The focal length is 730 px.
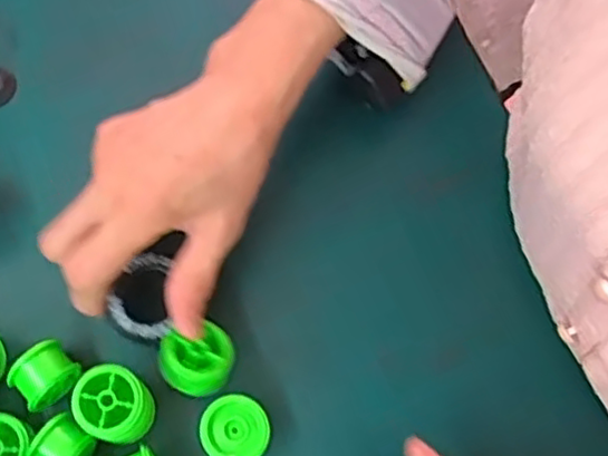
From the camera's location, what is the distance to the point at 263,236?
0.424 metres

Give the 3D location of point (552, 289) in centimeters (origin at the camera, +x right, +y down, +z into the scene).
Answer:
(11.9, 3.0, 37.6)

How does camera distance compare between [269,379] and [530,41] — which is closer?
[530,41]

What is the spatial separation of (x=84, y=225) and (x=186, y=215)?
0.052 metres

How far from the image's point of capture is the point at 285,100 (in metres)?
0.362

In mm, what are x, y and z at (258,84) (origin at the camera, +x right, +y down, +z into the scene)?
(-23, -71, 361)

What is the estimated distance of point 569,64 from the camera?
0.276 m

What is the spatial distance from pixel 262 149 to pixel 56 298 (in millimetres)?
157

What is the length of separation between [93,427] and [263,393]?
99 millimetres

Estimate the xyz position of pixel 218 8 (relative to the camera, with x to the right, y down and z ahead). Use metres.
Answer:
(-0.057, -0.146, 0.481)

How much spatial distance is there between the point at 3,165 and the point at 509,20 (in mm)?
535

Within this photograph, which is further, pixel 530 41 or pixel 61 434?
pixel 61 434

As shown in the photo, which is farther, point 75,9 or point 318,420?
point 75,9

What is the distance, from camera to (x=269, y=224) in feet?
1.398

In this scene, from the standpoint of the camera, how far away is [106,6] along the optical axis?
0.473m

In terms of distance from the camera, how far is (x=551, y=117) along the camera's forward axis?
0.939 ft

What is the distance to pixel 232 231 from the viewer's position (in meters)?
0.367

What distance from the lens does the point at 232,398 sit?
368 millimetres

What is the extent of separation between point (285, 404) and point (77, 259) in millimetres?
138

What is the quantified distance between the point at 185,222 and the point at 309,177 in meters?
0.100

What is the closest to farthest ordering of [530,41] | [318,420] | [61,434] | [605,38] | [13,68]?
[605,38] < [530,41] < [61,434] < [318,420] < [13,68]

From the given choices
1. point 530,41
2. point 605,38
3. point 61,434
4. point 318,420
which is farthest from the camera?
point 318,420

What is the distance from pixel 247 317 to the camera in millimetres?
412
